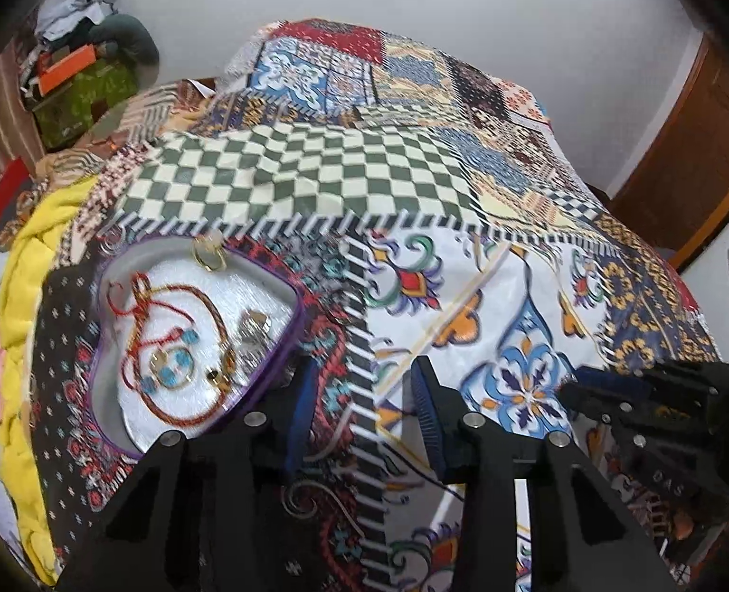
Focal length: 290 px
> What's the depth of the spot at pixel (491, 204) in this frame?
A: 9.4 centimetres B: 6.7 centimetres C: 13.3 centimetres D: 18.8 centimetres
D
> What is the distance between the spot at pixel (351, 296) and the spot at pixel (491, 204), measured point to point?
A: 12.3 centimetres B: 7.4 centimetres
A
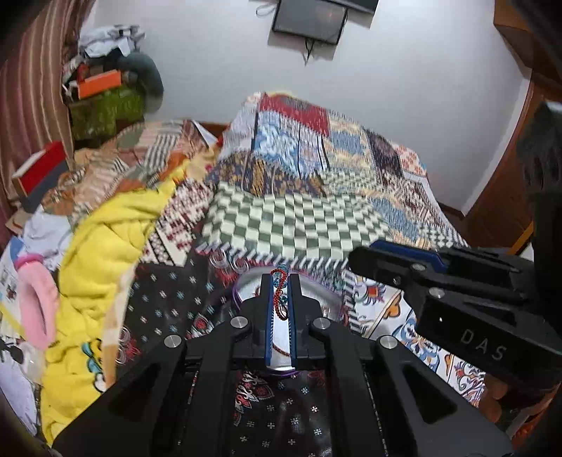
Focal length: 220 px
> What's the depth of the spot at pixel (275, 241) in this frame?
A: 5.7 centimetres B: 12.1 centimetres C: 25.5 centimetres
C
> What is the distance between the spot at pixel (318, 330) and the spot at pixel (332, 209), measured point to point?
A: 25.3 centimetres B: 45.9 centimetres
A
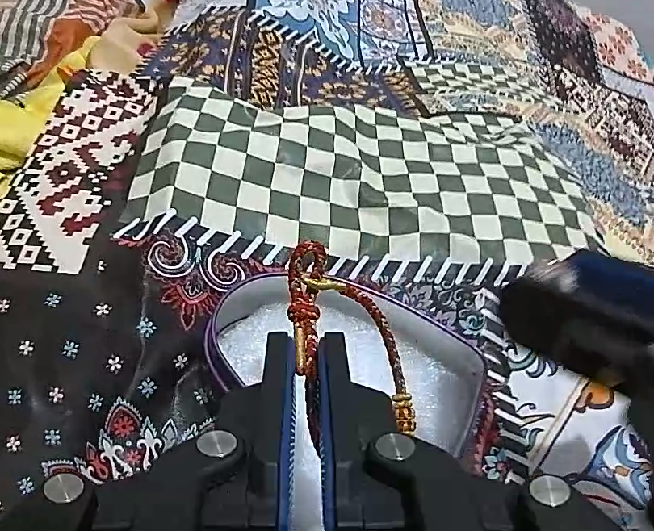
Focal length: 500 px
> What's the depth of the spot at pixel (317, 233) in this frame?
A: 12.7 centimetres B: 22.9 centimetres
B
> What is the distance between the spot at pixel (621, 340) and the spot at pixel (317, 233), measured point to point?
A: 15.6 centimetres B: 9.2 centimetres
A
